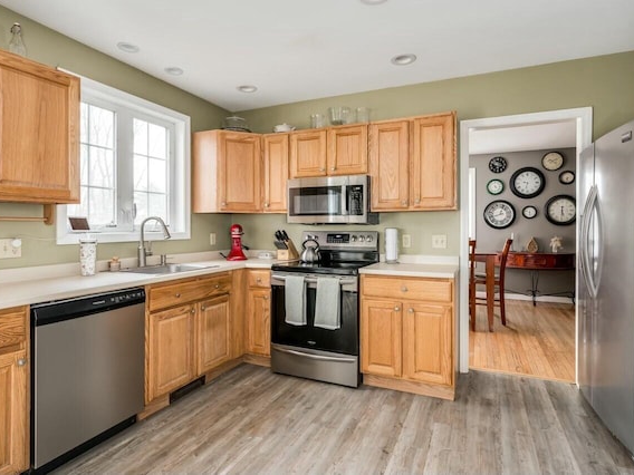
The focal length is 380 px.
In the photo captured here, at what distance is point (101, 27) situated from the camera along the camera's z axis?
2.47 meters

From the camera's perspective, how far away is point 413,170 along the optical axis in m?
3.12

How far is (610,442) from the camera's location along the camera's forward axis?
219 centimetres

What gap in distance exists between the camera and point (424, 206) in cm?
310

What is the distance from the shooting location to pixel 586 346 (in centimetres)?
262

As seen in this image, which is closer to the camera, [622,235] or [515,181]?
[622,235]

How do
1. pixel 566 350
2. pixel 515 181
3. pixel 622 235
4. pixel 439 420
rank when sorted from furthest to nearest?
pixel 515 181 → pixel 566 350 → pixel 439 420 → pixel 622 235

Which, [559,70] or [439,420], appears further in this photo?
[559,70]

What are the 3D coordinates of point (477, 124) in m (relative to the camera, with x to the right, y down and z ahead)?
(1.35, -0.95, 3.18)

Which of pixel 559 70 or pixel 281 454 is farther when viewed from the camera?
pixel 559 70

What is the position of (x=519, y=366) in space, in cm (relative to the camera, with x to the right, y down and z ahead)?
(182, 115, 338)

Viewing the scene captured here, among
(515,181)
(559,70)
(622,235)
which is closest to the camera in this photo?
(622,235)

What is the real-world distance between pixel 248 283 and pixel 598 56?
10.9ft

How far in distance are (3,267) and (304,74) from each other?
98.4 inches

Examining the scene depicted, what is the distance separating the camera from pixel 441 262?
130 inches

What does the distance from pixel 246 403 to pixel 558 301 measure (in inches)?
215

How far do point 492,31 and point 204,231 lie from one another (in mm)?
2953

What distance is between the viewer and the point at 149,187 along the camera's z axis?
3.37m

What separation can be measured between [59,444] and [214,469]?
787mm

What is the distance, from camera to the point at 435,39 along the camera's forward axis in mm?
2594

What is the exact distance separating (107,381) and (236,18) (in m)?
2.29

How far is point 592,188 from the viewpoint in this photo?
2443 mm

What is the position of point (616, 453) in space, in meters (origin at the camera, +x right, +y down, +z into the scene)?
(1.66, 1.20, 2.08)
